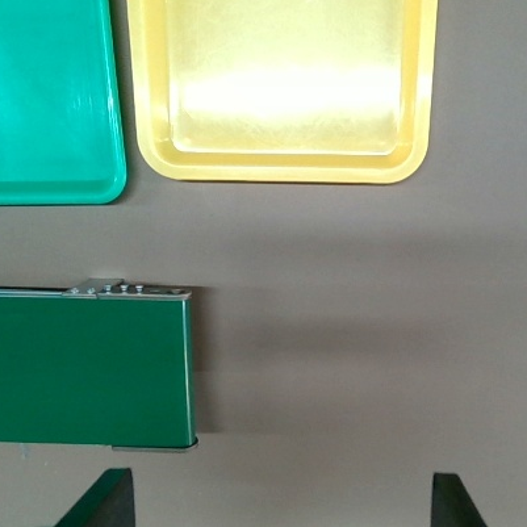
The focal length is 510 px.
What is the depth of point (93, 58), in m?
0.464
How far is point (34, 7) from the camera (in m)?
0.456
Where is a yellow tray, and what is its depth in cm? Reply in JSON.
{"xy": [270, 80], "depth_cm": 47.1}
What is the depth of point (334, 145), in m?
0.485
